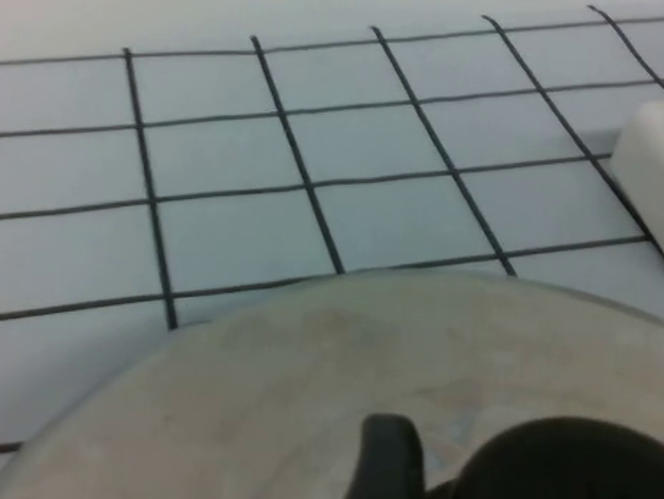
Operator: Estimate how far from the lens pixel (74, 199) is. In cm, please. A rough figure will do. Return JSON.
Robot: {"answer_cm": 25}
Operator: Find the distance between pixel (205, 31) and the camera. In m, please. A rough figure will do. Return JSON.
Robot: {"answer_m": 0.32}
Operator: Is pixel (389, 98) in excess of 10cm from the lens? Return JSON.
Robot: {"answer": true}
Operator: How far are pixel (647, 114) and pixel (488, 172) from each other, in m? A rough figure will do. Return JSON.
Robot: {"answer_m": 0.05}
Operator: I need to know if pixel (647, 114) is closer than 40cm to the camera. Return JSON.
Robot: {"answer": true}
